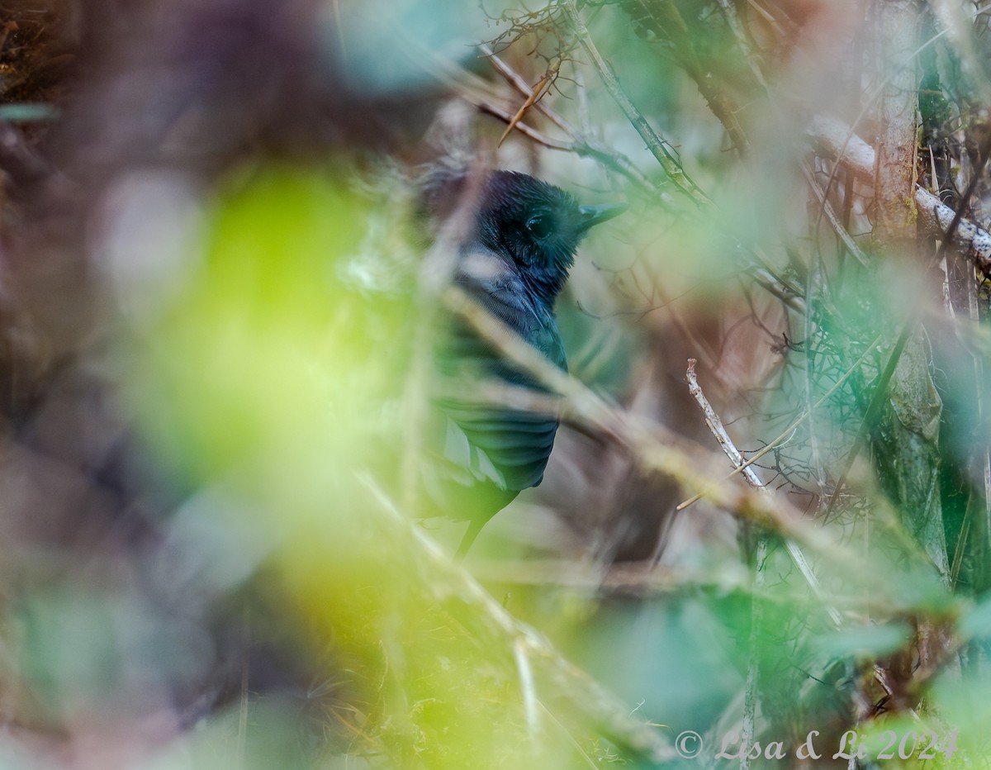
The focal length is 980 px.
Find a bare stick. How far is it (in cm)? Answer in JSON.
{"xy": [753, 483], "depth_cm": 23.3}
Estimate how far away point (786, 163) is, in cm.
24.4
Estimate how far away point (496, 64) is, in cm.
25.6
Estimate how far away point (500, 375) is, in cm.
25.0
